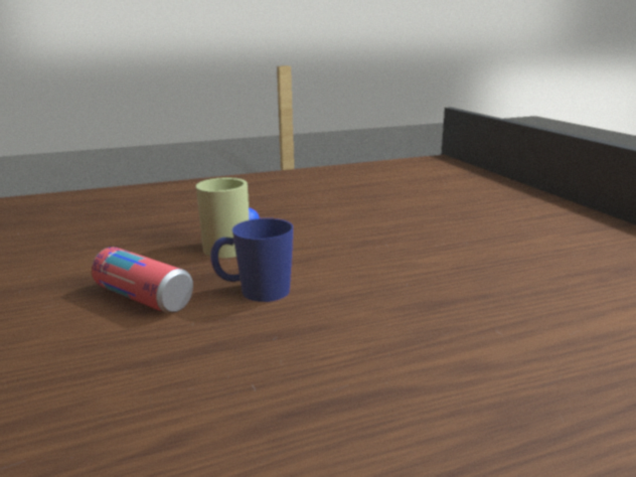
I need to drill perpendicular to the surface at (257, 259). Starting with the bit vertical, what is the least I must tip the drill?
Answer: 85 deg
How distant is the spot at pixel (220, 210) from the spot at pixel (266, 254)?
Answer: 16.4 centimeters
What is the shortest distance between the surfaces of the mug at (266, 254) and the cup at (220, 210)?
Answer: 8.9 centimeters
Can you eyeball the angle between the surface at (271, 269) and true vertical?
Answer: 5 deg
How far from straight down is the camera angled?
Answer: 69 deg
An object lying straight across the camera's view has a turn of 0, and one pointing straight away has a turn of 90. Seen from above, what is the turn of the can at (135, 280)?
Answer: 35 deg
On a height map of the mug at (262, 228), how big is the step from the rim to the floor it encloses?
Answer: 7.9 centimeters
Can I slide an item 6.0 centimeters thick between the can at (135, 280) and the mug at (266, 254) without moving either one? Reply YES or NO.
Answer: NO
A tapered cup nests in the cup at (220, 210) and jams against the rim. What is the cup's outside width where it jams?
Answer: 6.4 centimeters
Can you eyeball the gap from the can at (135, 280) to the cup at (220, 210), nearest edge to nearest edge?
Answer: 11.4 centimeters
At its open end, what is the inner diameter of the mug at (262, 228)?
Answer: 7.1 centimeters
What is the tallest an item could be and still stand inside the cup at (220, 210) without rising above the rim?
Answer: 9.4 centimeters
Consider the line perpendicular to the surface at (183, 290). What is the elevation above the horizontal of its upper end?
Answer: 0 deg
